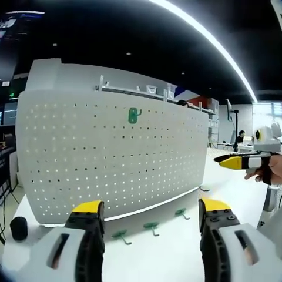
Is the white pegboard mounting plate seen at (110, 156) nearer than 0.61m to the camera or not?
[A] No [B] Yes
B
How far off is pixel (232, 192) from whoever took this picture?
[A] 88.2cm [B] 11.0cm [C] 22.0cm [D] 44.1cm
D
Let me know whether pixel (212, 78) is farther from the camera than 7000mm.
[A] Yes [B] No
B
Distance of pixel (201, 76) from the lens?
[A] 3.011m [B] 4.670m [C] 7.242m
A
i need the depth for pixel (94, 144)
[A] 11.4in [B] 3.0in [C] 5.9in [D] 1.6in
A
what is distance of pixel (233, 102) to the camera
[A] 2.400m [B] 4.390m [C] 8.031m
B
